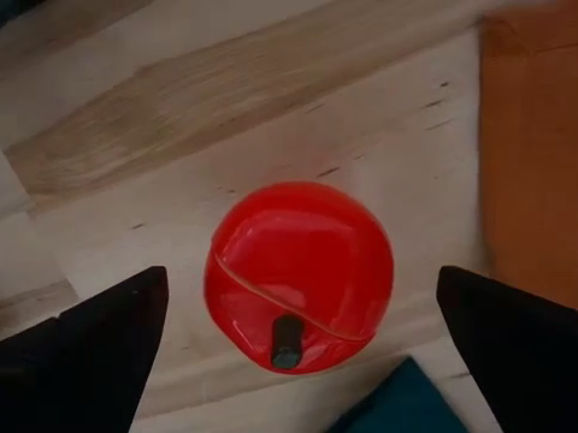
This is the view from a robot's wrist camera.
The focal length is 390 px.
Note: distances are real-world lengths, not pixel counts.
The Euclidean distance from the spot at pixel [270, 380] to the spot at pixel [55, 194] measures 4.8 inches.
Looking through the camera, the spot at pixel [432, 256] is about 6.1 inches away.
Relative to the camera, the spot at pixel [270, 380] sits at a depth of 7.0 inches.
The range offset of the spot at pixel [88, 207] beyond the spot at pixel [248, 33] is 0.9 inches.
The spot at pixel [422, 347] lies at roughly 6.6 inches from the camera.
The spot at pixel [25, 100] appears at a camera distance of 5.5 inches.
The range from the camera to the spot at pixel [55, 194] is 6.0 inches.
